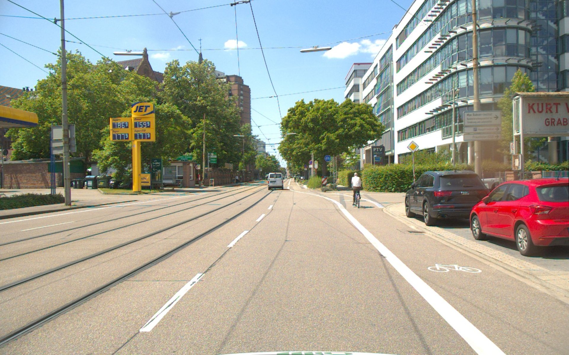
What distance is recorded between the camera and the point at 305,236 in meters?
12.5

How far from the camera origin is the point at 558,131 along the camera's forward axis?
2073cm

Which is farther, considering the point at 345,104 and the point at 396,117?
the point at 396,117

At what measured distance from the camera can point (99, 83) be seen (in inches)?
2519

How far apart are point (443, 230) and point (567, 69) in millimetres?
37902

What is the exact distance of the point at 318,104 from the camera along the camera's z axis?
160ft

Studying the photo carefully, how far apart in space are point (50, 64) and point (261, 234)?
6571cm

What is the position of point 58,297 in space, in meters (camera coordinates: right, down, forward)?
(-3.01, 1.53, 6.24)

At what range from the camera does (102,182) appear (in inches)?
2101

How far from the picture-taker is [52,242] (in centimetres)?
1149

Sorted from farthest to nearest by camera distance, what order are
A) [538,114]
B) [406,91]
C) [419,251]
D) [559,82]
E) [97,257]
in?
[406,91]
[559,82]
[538,114]
[419,251]
[97,257]

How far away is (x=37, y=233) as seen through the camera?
13.4 metres

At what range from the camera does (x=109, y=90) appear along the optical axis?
2835 inches

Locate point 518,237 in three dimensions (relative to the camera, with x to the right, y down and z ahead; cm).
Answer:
(474, 125, 992)

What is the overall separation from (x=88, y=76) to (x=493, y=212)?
6213 centimetres

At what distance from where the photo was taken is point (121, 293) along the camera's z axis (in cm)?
627

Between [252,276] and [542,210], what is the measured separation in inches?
226

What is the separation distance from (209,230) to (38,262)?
557 centimetres

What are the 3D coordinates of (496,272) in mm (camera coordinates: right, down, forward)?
(3476, 1557, 8006)

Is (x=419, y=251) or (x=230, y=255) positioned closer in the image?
(x=230, y=255)

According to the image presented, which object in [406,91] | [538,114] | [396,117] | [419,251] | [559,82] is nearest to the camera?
[419,251]

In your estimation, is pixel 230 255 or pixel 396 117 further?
pixel 396 117

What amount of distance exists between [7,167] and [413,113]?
170 ft
